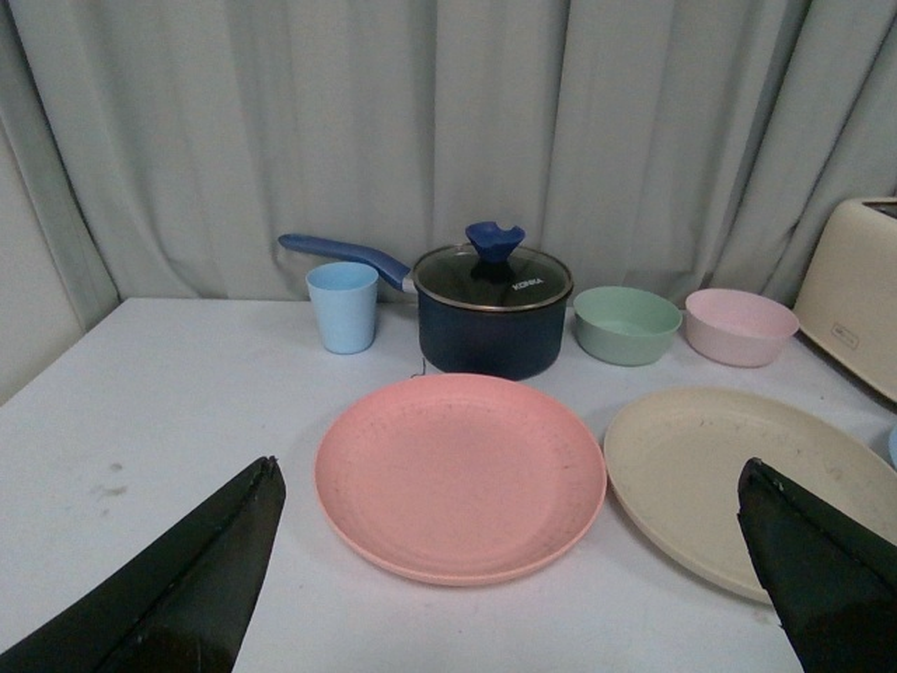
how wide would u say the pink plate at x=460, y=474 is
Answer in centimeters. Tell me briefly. roughly 22.0 cm
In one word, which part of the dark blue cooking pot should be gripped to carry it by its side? Handle
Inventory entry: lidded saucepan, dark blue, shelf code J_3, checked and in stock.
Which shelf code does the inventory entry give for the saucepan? Shelf code J_3
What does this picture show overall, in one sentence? A white table in front of a grey curtain holds plates, bowls, a cup and a lidded cooking pot, with a pair of dark gripper fingers in the foreground.
